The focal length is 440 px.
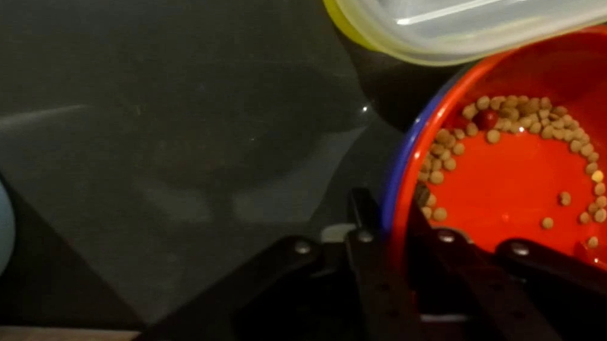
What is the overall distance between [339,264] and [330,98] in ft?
0.269

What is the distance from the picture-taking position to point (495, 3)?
18.0 centimetres

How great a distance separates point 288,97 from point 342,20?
3.6 centimetres

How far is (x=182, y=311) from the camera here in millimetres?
95

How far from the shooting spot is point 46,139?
17.4 centimetres

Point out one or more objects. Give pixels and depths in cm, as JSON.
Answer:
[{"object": "red bowl", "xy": [510, 180], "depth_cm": 18.7}]

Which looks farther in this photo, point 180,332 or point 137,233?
point 137,233

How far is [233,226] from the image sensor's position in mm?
188

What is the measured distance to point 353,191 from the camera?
163 mm

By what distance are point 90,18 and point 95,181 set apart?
0.063 m

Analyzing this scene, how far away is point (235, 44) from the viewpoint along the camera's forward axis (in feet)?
0.572

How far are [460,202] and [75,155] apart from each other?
0.159 m

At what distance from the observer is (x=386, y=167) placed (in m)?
0.190

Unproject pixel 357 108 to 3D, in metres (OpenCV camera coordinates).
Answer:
(0.023, -0.026, 0.184)

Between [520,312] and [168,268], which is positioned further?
[168,268]

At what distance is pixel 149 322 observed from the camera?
0.192 meters

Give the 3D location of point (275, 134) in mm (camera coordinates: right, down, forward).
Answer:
(-11, -15, 183)
